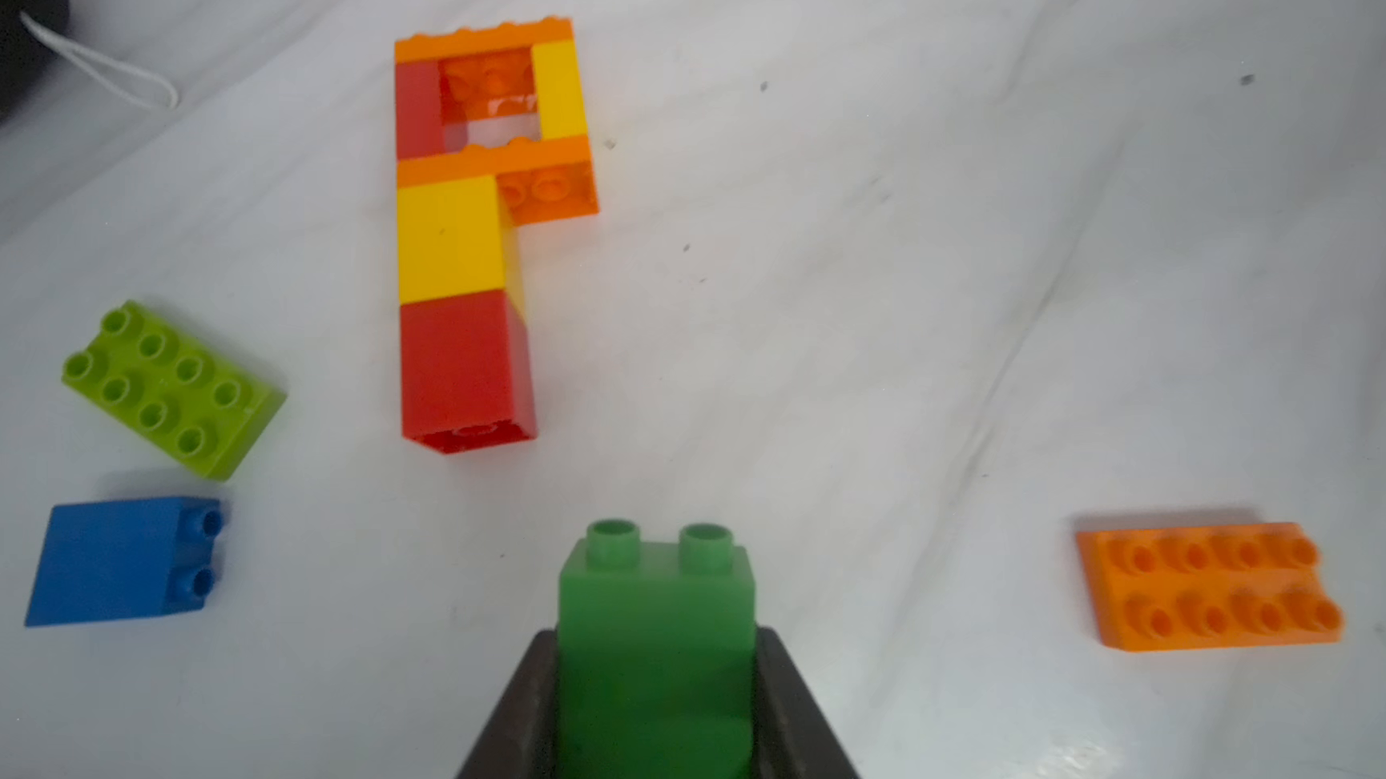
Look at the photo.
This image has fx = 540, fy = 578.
Q: please estimate depth for the blue brick seen at (126, 554)
A: Around 15.6 centimeters.
Q: The green brick seen at (153, 377), length end to end?
A: Around 6.6 centimeters.
